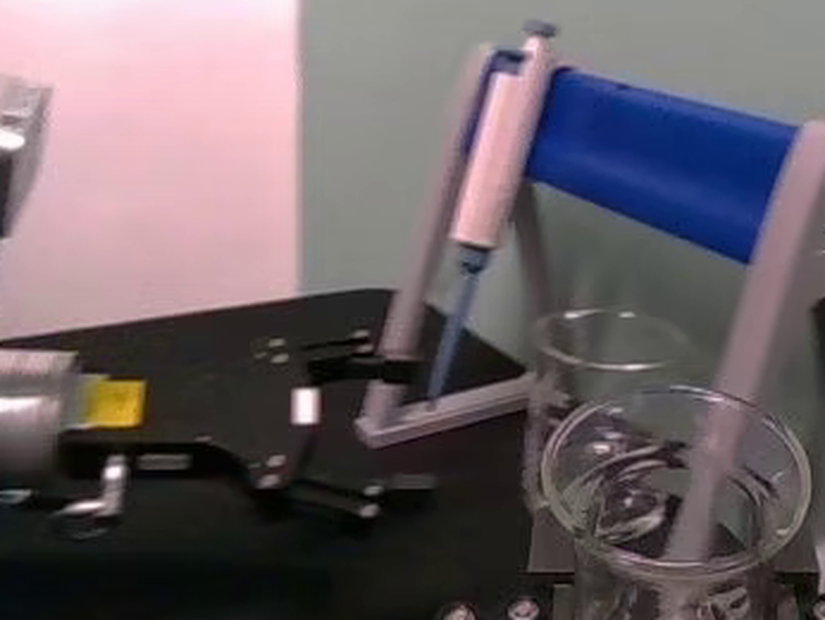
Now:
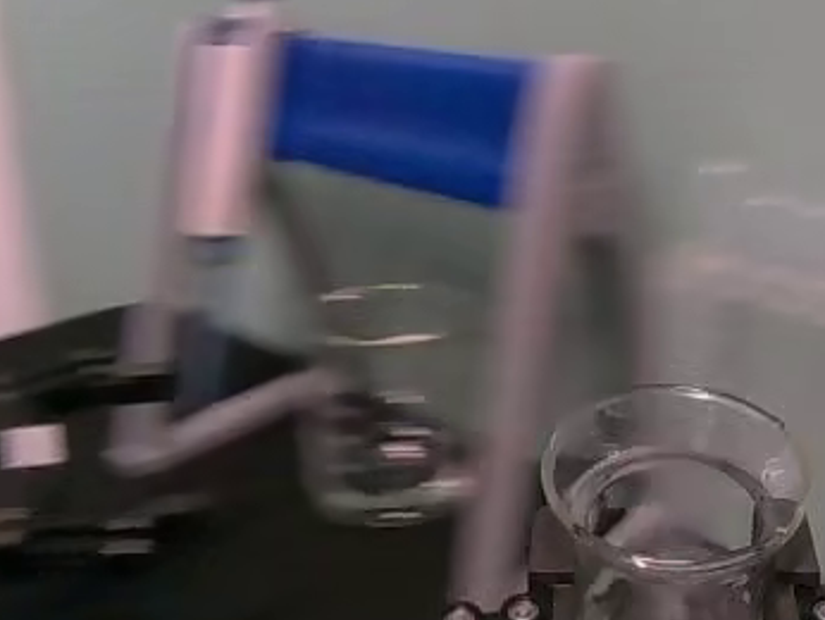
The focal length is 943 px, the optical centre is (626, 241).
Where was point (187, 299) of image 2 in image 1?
[443, 297]
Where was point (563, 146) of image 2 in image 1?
[811, 211]
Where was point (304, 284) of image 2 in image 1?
[541, 300]
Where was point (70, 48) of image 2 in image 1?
[373, 59]
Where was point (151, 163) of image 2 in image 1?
[424, 169]
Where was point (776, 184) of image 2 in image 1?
out of view
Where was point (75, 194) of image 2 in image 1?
[355, 186]
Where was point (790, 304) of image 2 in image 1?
out of view
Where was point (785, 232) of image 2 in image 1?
out of view
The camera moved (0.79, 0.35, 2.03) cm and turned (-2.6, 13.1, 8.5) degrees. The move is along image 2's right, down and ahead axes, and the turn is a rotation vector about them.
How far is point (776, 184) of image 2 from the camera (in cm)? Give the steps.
Same point in image 1: out of view, so can't triangulate
Estimated depth ≈ 46.1 cm
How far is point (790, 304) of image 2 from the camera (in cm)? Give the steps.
Same point in image 1: out of view, so can't triangulate
Estimated depth ≈ 40.3 cm
